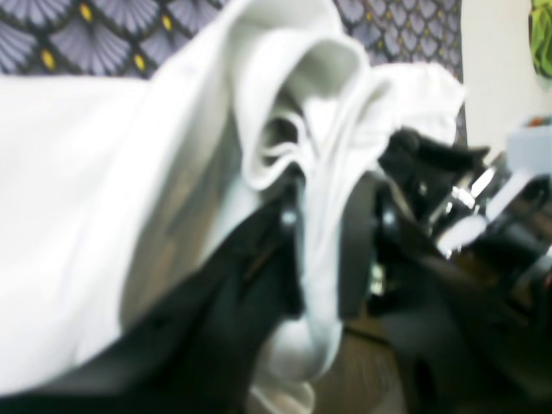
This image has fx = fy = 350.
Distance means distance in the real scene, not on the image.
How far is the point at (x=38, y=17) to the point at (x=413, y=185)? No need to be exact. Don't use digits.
Twenty-five centimetres.
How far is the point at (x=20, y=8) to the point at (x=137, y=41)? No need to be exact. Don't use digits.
Five centimetres.
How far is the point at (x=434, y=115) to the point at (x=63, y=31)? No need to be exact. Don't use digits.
Thirty-two centimetres.
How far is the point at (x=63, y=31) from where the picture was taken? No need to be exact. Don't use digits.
Nineteen centimetres.
